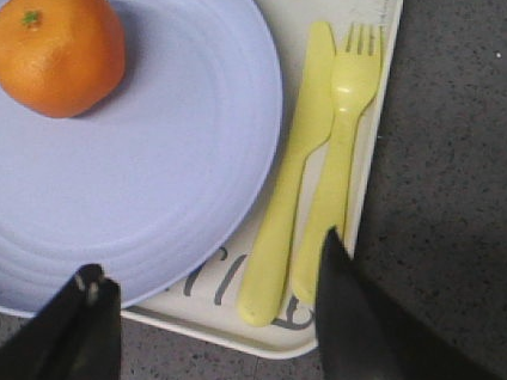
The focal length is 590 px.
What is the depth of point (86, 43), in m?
0.295
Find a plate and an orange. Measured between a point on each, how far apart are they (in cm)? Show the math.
Plate: at (10, 196), depth: about 33.8 cm
Orange: at (55, 38), depth: about 29.1 cm
Gap across the image: about 9.0 cm
Depth gap = 33.8 - 29.1 = 4.7 cm
Straight-line distance = sqrt(gap across the image^2 + depth gap^2) = sqrt(9.0^2 + 4.7^2) = 10.2 cm
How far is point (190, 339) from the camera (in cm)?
30.2
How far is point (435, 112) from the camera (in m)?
0.316
